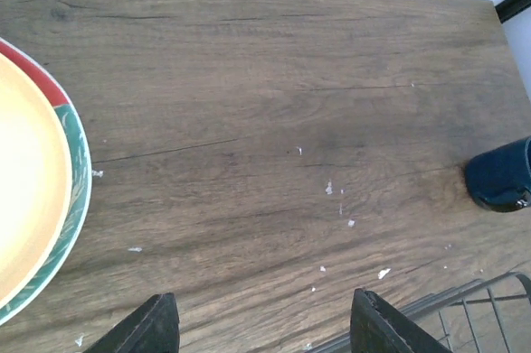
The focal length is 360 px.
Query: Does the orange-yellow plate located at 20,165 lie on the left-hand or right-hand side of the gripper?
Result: left
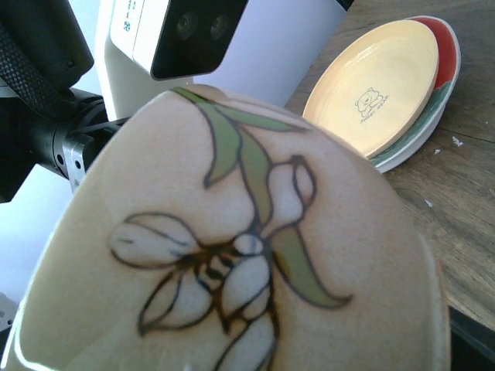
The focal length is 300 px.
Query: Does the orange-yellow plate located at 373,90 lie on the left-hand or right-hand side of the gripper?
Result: right
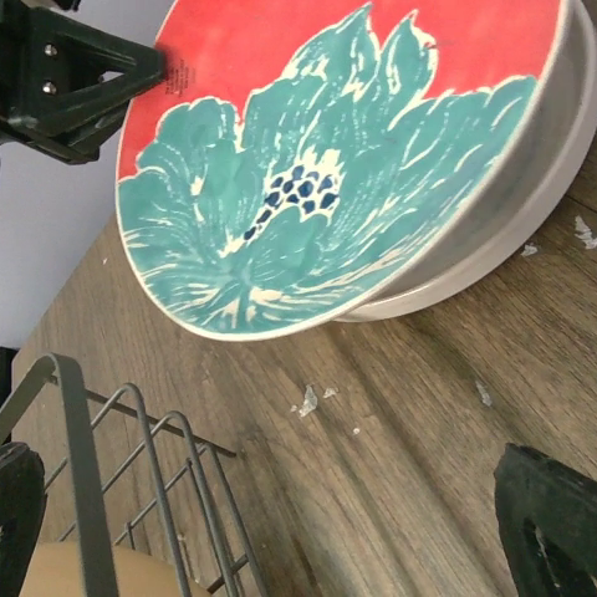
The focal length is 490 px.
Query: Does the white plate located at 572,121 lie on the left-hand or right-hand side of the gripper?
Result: right
